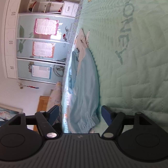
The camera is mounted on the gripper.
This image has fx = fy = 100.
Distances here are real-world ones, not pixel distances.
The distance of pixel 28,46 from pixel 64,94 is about 2.1 metres.
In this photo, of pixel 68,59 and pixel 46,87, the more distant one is pixel 46,87.
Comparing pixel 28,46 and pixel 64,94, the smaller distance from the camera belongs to pixel 64,94.
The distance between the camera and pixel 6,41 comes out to 1.9 metres.
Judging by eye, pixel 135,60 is 0.1 metres from the camera.
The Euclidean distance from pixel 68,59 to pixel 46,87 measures 1.9 metres.
